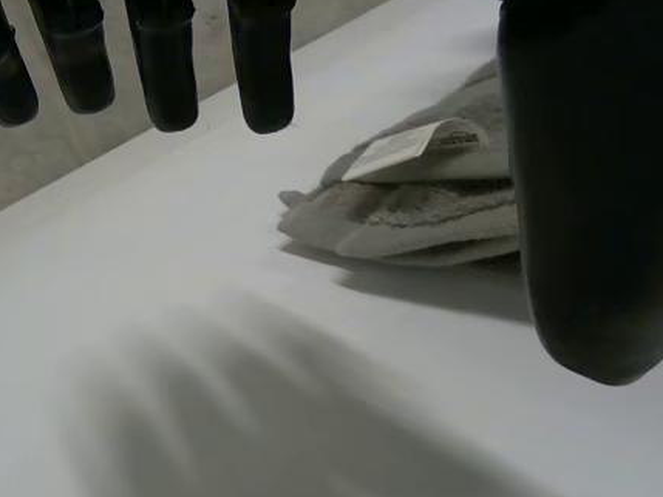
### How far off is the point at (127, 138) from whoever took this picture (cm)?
around 68.0 centimetres

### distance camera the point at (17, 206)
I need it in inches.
around 23.9 inches

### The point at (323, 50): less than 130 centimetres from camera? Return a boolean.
true

